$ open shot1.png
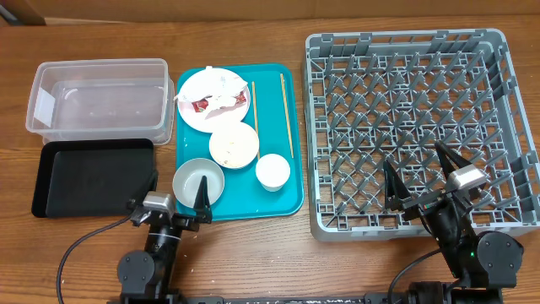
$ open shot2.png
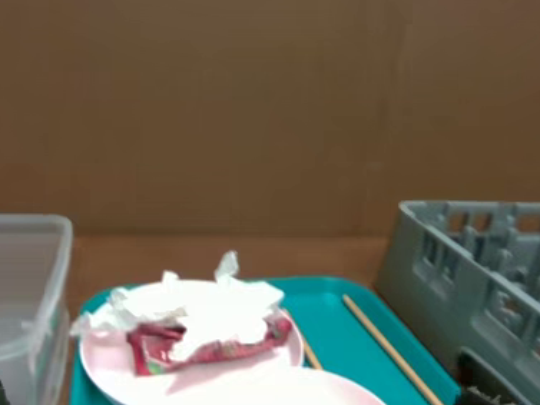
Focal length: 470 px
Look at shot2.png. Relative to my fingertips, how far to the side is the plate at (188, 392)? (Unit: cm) left by 3.5 centimeters
